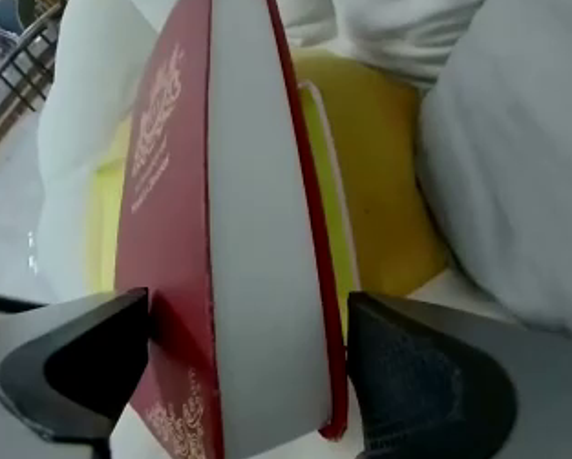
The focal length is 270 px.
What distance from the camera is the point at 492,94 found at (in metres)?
0.107

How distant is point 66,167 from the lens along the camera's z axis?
34.3cm

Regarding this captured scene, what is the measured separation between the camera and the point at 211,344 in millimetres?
68

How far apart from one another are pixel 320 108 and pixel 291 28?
133 mm

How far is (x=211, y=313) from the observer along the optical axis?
68 mm

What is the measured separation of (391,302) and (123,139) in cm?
36.3

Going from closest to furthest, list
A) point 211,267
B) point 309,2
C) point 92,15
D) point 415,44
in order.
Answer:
1. point 211,267
2. point 415,44
3. point 309,2
4. point 92,15

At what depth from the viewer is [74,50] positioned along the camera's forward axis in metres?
0.298

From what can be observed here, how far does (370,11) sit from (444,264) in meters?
0.180

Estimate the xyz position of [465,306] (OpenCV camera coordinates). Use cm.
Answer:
(10.0, 4.6, 14.8)

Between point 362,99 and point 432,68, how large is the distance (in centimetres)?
5.5

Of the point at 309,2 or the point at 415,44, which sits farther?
the point at 309,2

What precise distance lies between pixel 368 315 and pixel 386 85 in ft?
0.609

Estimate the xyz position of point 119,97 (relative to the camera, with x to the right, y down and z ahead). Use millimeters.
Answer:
(-243, -185, 324)

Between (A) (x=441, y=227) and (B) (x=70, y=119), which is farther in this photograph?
(B) (x=70, y=119)

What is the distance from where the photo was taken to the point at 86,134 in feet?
1.081

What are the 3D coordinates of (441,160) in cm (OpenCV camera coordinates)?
(9.3, -3.7, 15.3)

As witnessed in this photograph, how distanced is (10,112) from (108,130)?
254.6cm

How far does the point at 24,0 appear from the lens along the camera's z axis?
0.596 meters

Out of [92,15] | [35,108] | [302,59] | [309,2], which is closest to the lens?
[309,2]

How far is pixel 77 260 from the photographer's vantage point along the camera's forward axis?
11.85 inches

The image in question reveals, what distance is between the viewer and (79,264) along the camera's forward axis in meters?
0.298

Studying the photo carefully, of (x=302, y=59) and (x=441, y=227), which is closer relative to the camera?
(x=441, y=227)
